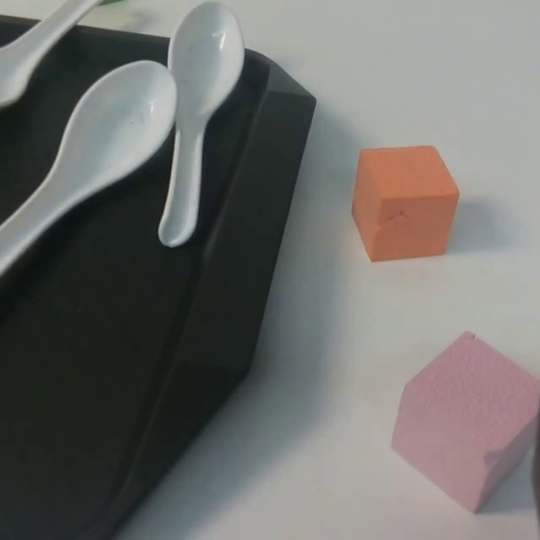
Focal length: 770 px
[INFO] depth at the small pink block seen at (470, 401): 21.7 centimeters
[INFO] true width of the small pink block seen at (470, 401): 3.9 centimeters
